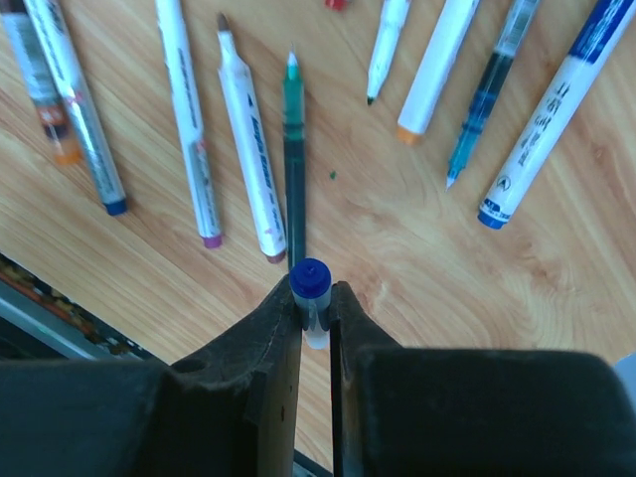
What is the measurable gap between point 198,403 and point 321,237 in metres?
0.175

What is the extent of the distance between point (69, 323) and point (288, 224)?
0.149 meters

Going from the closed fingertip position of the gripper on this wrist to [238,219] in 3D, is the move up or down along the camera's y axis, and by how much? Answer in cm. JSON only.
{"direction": "up", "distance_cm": 2.7}

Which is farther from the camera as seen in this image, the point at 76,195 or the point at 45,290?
the point at 45,290

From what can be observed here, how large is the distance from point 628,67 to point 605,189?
0.059m

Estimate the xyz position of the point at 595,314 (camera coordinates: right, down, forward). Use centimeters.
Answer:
(16.9, 4.6, 25.2)

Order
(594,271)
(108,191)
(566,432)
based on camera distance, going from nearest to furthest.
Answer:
1. (566,432)
2. (108,191)
3. (594,271)

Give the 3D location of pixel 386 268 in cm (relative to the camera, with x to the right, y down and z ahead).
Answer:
(3.7, 1.6, 23.0)

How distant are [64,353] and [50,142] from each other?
5.17 inches

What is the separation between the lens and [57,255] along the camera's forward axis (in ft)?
0.717

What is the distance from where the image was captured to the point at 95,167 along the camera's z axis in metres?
0.186

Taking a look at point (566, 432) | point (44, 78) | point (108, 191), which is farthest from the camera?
point (108, 191)

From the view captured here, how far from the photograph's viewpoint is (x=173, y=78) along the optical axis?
0.170 meters

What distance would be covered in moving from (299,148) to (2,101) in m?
0.126

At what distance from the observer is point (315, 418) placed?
11.27 inches

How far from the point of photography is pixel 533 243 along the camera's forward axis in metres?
0.226

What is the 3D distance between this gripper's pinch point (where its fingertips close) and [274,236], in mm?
61

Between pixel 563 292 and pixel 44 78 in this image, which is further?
pixel 563 292

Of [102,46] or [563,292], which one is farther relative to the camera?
[563,292]

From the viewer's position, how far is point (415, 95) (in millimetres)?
178

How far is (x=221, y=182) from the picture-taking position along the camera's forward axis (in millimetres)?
202

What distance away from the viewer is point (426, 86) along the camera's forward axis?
0.574 ft

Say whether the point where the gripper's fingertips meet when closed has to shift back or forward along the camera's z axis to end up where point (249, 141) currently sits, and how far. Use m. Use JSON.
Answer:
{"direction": "forward", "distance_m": 0.033}

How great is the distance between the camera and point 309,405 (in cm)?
28.0

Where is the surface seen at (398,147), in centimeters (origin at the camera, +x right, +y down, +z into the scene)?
(3.8, -4.2, 19.7)

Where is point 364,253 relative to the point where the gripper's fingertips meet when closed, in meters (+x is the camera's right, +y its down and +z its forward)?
(0.025, -0.009, 0.075)

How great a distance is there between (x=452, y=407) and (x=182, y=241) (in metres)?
0.202
